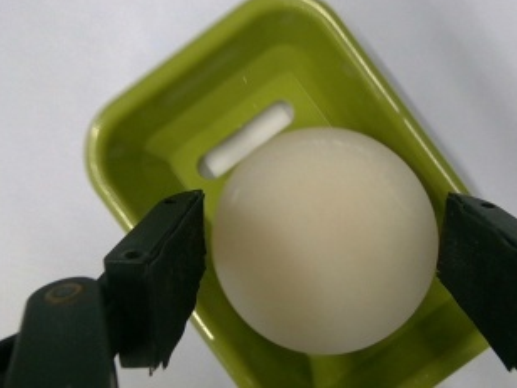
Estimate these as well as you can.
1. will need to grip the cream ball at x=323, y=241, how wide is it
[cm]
5.3 cm
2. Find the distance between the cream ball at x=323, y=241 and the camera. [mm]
98 mm
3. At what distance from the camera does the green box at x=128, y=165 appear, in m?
0.121 m
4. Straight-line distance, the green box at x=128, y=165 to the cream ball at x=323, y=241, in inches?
2.8 in
